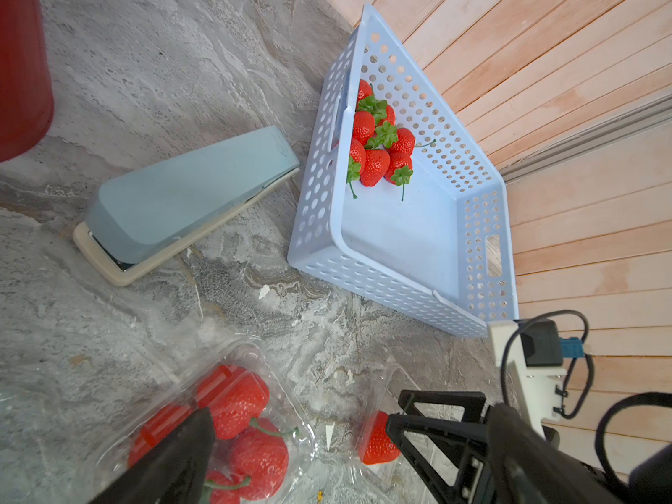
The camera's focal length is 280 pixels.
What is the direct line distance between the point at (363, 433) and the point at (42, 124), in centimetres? 31.2 cm
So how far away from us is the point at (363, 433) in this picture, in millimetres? 266 mm
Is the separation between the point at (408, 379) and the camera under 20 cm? no
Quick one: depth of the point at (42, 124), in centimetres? 16.3 cm
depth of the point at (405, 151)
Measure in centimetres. 37.5 cm
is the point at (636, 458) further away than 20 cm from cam yes
